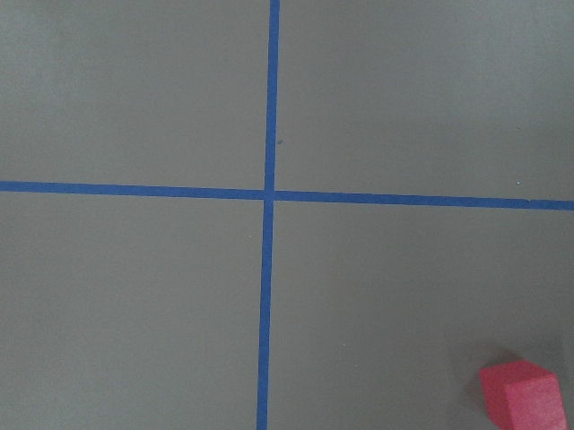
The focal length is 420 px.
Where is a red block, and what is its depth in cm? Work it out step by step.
Pixel: (523, 398)
Opposite edges: (487, 406), (559, 391)
Size in pixels = sqrt((559 - 487)^2 + (406 - 391)^2) = 74 px
True size ≈ 6.5 cm
Distance = focal length * true size / size in pixels = 420 * 6.5 / 74 = 36.9 cm
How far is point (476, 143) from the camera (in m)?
0.418
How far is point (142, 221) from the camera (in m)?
0.402
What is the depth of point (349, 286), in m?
0.408
